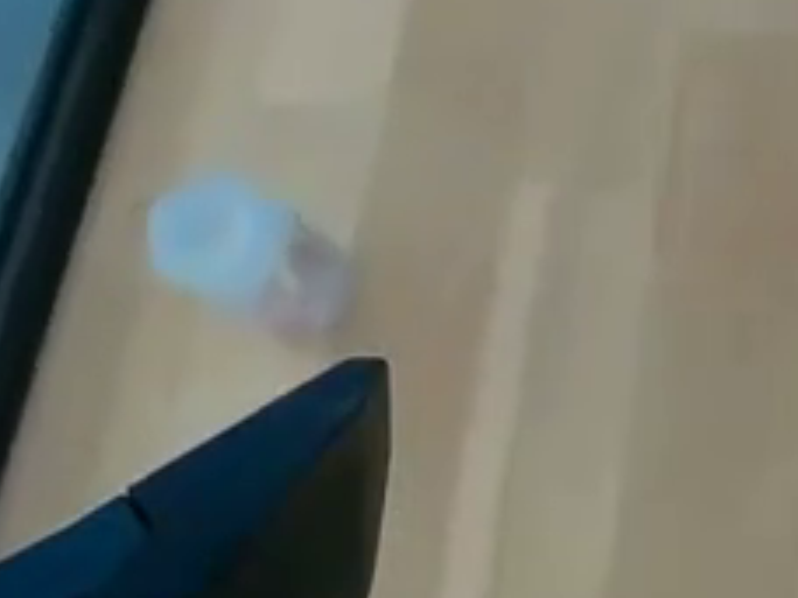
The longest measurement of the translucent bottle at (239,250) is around 6.3 cm.
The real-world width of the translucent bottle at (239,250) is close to 3.3 cm.
